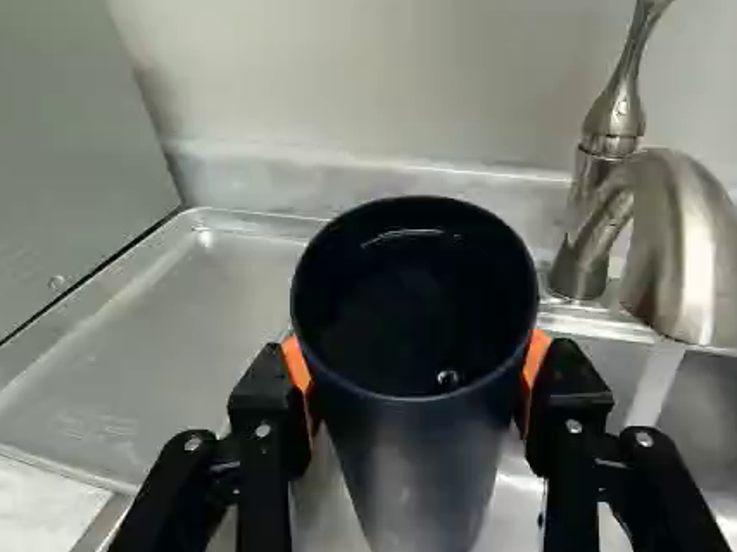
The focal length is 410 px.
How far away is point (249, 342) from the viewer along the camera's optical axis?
396 mm

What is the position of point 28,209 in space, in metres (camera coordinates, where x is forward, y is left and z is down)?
(0.383, 0.290, -0.058)

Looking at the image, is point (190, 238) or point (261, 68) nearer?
point (261, 68)

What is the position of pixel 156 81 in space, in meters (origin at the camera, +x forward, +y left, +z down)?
(0.528, 0.261, -0.242)

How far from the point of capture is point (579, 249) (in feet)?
1.15

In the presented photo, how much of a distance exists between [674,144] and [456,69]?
23.8 centimetres

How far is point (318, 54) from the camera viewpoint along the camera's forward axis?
44.4 centimetres

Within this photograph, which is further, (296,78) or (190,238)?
(190,238)

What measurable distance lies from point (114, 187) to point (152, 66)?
6.77 inches

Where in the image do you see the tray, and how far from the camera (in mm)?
(176, 319), 434 mm

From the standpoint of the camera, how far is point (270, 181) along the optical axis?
1.753ft

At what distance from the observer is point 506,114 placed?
1.377 ft

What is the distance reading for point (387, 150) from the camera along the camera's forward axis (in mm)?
488

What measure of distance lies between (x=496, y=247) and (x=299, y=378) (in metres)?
0.08

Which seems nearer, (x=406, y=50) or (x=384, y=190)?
(x=406, y=50)

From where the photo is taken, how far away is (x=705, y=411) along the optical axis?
372 millimetres

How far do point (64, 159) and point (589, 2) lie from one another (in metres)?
0.50

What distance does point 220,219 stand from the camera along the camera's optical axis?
55.7cm

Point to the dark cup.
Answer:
[425, 456]
